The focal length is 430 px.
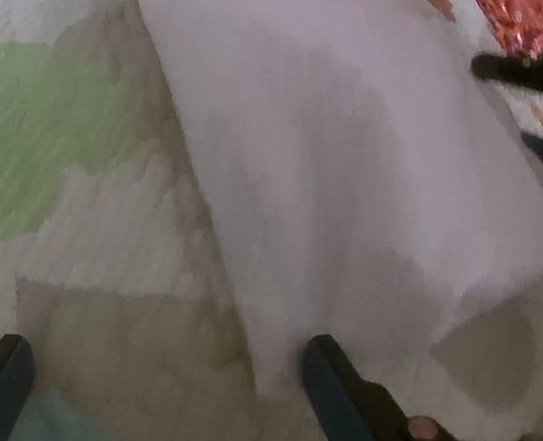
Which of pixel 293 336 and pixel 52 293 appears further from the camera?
pixel 293 336

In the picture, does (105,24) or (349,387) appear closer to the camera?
(349,387)

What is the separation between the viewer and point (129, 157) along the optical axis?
150mm

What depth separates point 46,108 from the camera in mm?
145

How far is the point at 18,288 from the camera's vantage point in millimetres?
114

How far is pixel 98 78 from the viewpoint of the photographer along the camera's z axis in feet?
0.525

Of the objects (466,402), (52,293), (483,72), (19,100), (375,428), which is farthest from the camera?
(483,72)

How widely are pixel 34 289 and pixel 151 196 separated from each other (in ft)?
0.171

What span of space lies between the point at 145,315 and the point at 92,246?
0.093 ft

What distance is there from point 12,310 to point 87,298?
24 mm

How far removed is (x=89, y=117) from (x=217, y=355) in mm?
100

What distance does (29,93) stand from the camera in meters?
0.144

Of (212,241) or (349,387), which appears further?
(212,241)

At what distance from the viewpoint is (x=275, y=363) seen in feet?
0.455

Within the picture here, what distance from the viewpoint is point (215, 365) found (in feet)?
0.429

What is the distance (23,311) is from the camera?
0.366 feet

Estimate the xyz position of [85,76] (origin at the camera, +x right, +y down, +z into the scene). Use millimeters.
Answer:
(-74, -60, 158)

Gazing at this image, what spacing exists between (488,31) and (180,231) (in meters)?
0.458

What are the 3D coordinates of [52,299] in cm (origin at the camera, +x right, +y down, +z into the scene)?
(-6.6, 2.4, 11.7)

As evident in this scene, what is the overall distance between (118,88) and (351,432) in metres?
0.149

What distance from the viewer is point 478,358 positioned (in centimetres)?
18.7

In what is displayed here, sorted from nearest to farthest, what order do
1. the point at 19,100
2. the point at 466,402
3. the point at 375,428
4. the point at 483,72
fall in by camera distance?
the point at 375,428 < the point at 19,100 < the point at 466,402 < the point at 483,72

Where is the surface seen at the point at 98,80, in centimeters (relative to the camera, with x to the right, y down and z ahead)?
(-6.9, -5.8, 16.0)
